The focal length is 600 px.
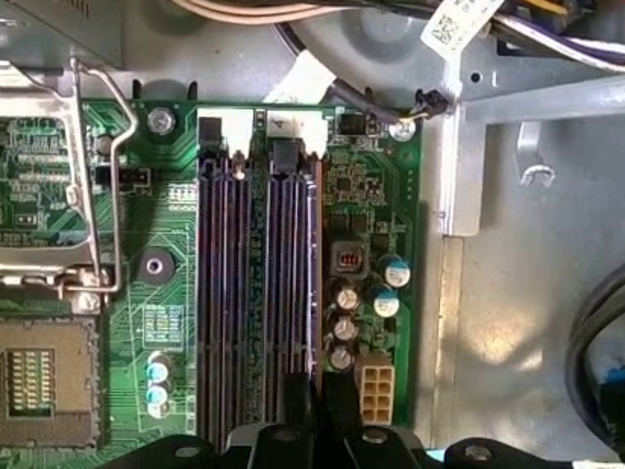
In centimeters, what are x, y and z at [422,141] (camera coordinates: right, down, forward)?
(3.4, -2.9, 19.0)

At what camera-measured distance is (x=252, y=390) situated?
18.2 cm

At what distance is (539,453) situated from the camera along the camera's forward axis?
224mm

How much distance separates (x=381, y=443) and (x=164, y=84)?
0.400 ft

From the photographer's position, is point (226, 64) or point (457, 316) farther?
point (457, 316)

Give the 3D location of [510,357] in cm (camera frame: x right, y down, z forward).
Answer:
(6.9, 4.3, 21.6)

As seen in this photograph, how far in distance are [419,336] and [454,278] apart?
0.075 feet

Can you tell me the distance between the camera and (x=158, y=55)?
17.9cm

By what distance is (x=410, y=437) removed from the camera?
0.126 meters

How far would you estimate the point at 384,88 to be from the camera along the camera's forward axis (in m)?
0.189

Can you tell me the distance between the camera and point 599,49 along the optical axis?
0.551ft

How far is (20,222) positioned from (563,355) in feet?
0.610

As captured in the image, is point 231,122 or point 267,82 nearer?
point 231,122

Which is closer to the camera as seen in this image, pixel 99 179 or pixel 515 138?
pixel 99 179

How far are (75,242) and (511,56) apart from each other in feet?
0.472

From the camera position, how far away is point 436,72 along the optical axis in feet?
0.624

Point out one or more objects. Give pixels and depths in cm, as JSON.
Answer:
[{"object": "ram", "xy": [313, 280], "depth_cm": 17.6}, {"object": "open processor socket", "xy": [26, 374], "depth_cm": 17.9}, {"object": "green motherboard", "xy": [161, 296], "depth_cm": 18.1}]

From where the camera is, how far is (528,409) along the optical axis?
220 mm
